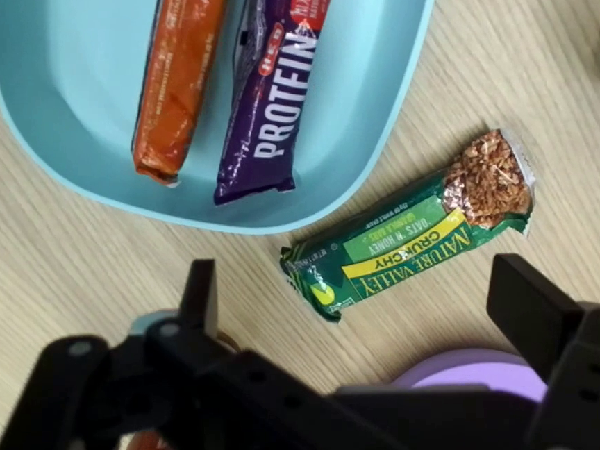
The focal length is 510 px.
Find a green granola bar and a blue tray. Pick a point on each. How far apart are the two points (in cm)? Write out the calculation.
Green granola bar: pixel (409, 238), depth ≈ 25.9 cm
Blue tray: pixel (87, 66), depth ≈ 25.5 cm
Offset in the image plane ≈ 18.4 cm
Depth offset = 25.9 - 25.5 = 0.4 cm
Total distance = sqrt(offset in the image plane^2 + depth offset^2) = sqrt(18.4^2 + 0.4^2) = 18.4 cm
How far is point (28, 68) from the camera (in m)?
0.245
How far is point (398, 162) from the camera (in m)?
0.267
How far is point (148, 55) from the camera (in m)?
0.213
